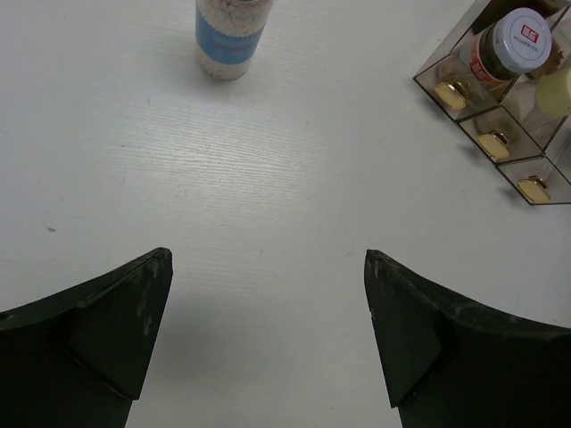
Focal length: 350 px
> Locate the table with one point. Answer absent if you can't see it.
<285, 178>
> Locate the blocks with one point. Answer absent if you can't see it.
absent
